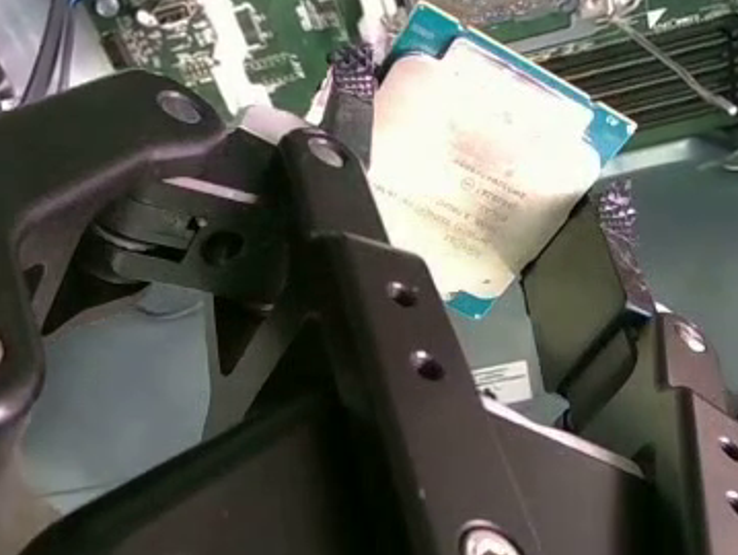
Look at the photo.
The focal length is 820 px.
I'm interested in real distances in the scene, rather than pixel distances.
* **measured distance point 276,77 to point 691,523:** 0.26m
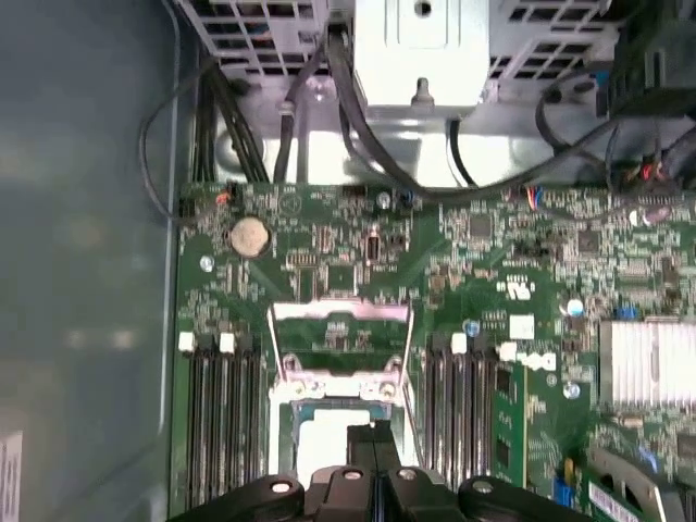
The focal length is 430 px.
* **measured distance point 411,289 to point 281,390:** 0.09m
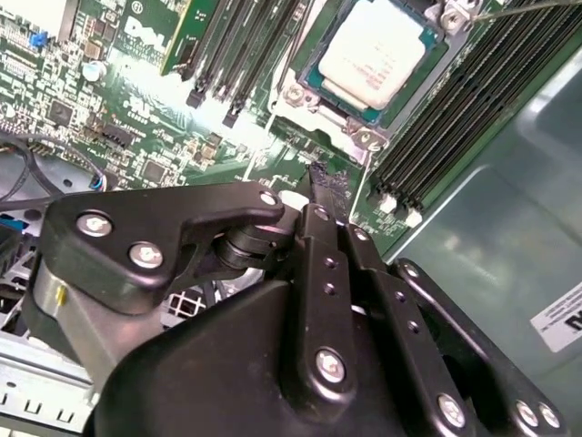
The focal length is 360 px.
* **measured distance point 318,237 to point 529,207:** 0.13m
